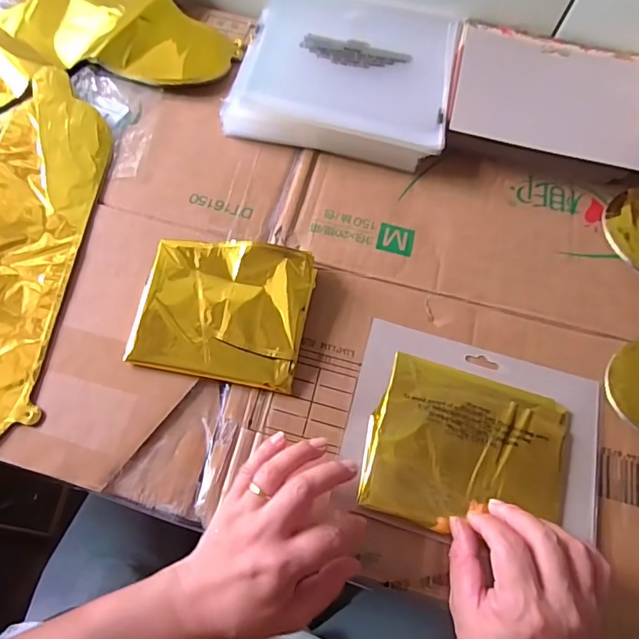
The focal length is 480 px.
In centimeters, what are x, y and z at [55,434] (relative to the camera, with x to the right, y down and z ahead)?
(-21.1, 9.1, 35.3)

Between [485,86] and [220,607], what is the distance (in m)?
0.567

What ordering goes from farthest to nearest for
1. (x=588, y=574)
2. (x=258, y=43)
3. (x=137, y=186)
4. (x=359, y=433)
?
(x=258, y=43)
(x=137, y=186)
(x=359, y=433)
(x=588, y=574)

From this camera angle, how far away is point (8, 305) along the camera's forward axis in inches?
15.52

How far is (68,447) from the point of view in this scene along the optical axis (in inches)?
13.77

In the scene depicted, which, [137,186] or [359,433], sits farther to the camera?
[137,186]

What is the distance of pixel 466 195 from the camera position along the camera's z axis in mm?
521

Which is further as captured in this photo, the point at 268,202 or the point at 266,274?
the point at 268,202

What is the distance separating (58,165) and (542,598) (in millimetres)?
539

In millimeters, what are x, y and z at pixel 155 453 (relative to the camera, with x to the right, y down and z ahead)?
(-131, 106, 359)

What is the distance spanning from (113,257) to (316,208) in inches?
7.98

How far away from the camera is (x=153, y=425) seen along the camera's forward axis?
36.6 cm

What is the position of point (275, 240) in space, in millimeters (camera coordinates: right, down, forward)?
(-44, -75, 465)

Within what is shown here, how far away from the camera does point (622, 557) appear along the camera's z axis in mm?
370

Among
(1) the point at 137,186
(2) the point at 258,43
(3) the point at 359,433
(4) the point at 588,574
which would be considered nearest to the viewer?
(4) the point at 588,574

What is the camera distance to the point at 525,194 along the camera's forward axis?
1.748 feet

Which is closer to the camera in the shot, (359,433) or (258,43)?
(359,433)

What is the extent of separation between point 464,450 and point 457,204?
256 mm

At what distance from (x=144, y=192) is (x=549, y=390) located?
41.8 centimetres

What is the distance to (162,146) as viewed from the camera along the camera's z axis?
20.00 inches

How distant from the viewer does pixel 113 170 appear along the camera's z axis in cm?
48.3

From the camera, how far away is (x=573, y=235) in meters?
0.509

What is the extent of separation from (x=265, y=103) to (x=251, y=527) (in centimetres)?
40.1
